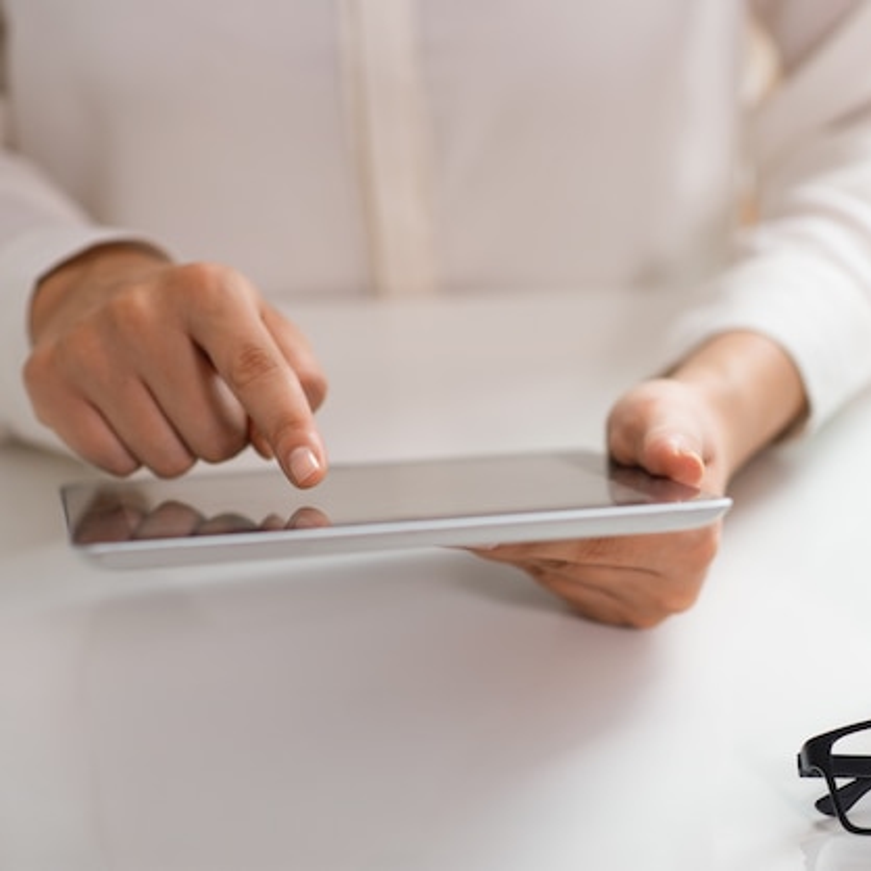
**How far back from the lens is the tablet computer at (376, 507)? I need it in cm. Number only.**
79.4

